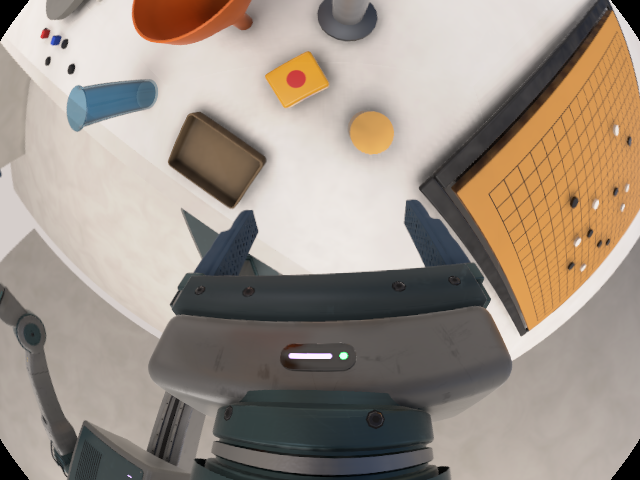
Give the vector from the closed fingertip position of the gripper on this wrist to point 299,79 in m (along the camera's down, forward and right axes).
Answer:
(-0.161, 0.045, -0.030)

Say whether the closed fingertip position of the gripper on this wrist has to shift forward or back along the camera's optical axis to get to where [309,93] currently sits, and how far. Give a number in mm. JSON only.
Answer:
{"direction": "forward", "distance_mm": 55}

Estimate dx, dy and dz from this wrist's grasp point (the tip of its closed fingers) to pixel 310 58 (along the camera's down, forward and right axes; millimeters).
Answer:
(-181, 30, -17)

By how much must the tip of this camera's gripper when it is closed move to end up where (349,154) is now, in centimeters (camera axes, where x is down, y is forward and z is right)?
(-9.6, 12.3, 3.2)

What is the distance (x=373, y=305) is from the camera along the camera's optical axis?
65 millimetres

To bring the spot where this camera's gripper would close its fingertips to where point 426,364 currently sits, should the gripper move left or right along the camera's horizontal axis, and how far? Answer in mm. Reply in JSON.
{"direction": "right", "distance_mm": 19}

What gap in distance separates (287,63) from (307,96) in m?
0.047

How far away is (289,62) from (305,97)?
0.047 m

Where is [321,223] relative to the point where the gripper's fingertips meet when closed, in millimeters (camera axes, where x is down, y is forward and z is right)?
(-8, 186, -4)

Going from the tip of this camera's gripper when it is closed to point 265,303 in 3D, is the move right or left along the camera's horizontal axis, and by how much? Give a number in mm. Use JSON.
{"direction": "left", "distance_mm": 24}

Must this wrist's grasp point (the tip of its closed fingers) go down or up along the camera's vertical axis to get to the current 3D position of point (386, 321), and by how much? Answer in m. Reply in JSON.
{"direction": "down", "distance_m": 0.040}

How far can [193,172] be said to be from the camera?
29.8 centimetres

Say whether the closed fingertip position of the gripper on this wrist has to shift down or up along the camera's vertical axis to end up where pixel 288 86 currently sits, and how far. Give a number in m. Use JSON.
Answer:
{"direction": "up", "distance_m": 0.154}

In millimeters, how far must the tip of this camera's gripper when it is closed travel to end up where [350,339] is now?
116

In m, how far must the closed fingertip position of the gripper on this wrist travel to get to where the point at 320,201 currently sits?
0.170

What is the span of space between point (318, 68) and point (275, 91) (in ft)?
0.181

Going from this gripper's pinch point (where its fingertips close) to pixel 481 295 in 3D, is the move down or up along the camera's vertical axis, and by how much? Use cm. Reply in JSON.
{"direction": "down", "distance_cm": 3.6}

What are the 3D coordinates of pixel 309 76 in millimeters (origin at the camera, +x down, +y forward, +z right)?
(-181, 206, -12)

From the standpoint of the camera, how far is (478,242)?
0.323m

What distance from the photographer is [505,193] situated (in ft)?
0.848
